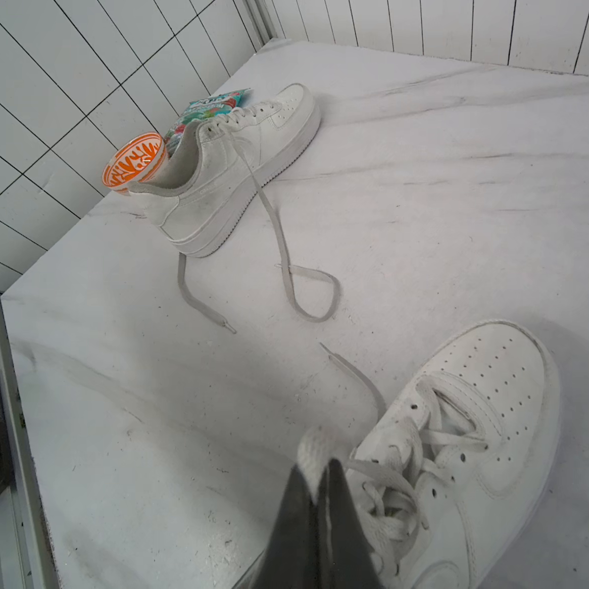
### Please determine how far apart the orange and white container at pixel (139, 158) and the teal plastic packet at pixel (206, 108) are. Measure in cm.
about 14.6 cm

